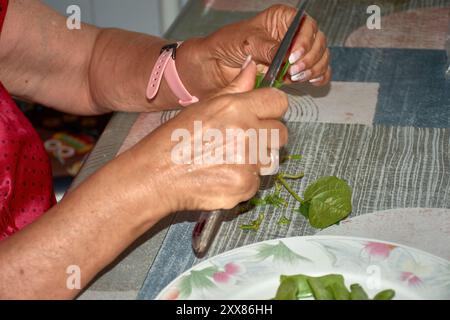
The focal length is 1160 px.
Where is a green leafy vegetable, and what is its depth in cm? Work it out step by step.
Position in the image: (327, 202)
Endpoints: (309, 219), (346, 183)
Size in the image = sqrt((346 - 309)**2 + (219 - 183)**2) = 52 px
True size ~ 4.2 cm
Depth = focal length * true size / size in the image = 1160 * 4.2 / 52 = 93.7 cm
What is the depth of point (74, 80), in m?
1.184
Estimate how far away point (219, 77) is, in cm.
109.3
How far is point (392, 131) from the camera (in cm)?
105.5
